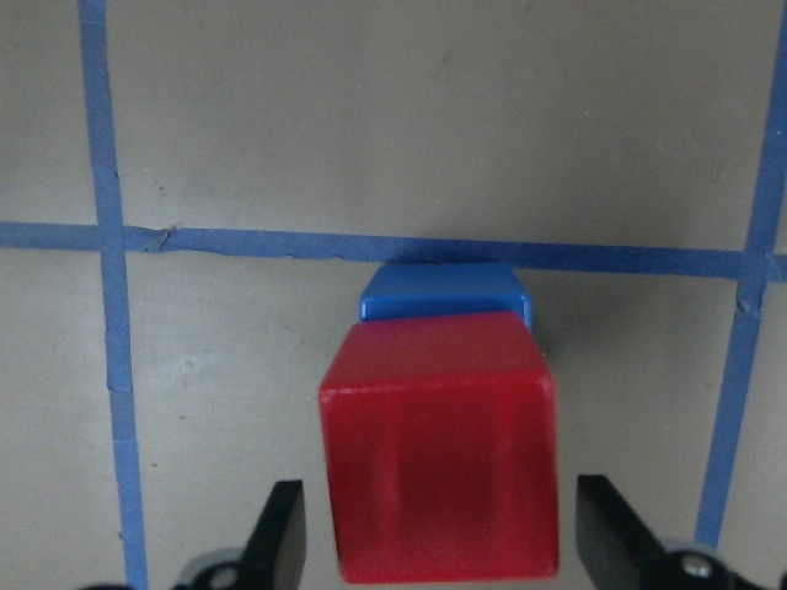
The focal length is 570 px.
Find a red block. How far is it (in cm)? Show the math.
Location: (438, 405)
Opposite edges: (325, 452), (555, 443)
Size in pixels = √((555 − 325)² + (452 − 443)²) = 230 px
Actual size ≈ 4.9 cm
Depth = focal length × actual size / size in pixels = 570 × 4.9 / 230 = 12.1 cm
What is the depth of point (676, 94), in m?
0.191
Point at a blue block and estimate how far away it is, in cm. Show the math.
Location: (402, 289)
Opposite edges: (366, 288), (529, 297)
Size in pixels = √((529 − 366)² + (297 − 288)²) = 163 px
Actual size ≈ 4.9 cm
Depth = focal length × actual size / size in pixels = 570 × 4.9 / 163 = 17.1 cm
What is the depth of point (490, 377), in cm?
11.9
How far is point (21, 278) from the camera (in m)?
0.224
